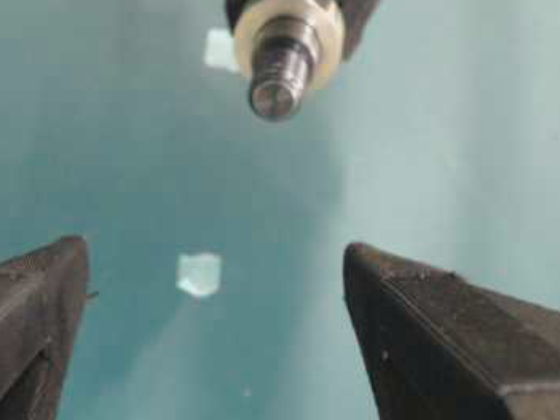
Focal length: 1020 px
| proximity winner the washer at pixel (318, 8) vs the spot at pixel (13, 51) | washer at pixel (318, 8) |
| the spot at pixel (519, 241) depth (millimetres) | 246 |
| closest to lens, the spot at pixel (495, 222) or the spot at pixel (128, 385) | spot at pixel (128, 385) |
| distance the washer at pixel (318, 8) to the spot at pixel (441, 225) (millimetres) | 95 |
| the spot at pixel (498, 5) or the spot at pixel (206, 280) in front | spot at pixel (206, 280) |
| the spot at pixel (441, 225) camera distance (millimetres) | 243 |
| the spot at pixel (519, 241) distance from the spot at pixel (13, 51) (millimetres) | 129 |
